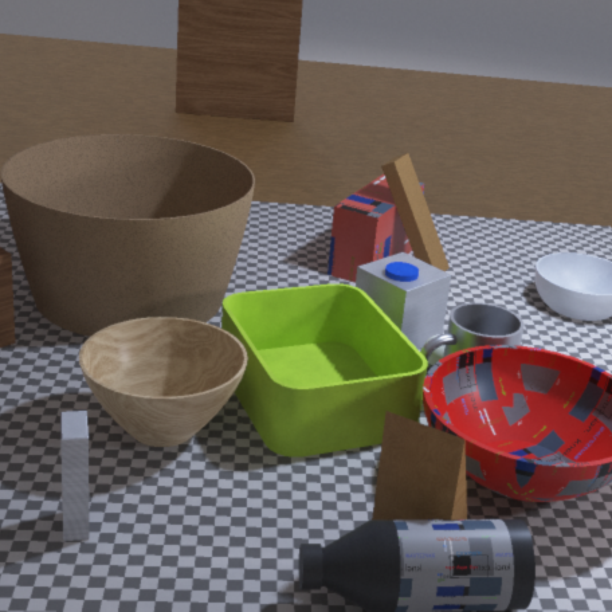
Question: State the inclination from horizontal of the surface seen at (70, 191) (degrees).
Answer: 79°

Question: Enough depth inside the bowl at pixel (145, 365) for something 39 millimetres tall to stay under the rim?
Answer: Yes

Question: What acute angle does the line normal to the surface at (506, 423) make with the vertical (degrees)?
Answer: 38°

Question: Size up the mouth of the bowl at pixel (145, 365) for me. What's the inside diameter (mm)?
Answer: 128 millimetres

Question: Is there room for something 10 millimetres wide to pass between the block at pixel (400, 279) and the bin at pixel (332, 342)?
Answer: Yes

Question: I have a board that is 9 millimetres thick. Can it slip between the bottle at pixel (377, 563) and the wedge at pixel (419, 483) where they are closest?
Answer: No

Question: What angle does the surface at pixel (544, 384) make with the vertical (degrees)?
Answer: 29°

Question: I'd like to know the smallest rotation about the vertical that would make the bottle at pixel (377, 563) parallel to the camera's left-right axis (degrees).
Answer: 5°

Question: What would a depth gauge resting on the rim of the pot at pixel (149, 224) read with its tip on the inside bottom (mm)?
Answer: 133 millimetres

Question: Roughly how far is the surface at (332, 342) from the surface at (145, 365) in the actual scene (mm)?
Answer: 209 millimetres

